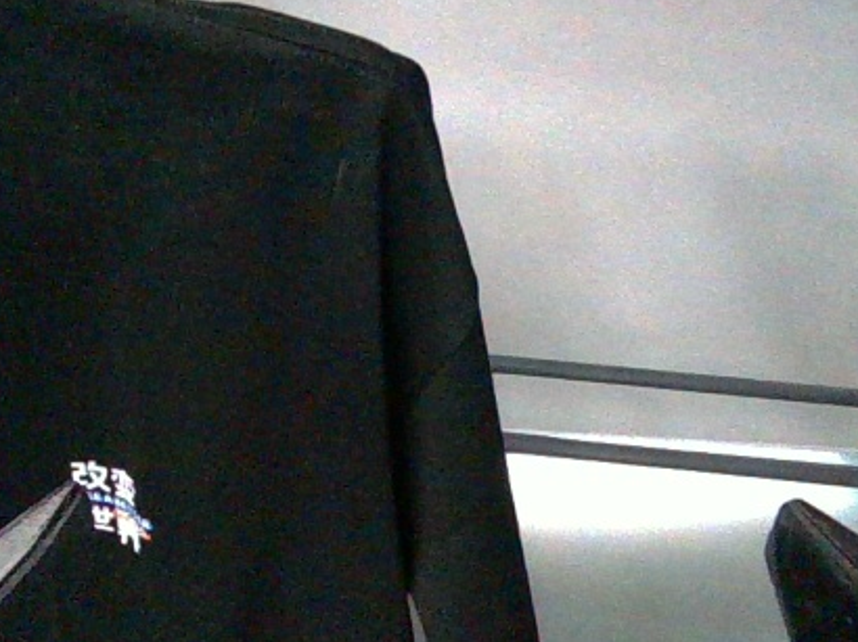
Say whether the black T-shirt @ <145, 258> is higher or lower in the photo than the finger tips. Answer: Higher.
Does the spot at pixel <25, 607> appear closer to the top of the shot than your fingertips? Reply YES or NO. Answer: NO.
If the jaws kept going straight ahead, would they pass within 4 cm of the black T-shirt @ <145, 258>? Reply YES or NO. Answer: NO.
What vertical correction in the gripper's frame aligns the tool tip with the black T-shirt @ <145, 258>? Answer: 3.8 cm down.
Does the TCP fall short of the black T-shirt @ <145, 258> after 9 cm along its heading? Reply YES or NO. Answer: YES.
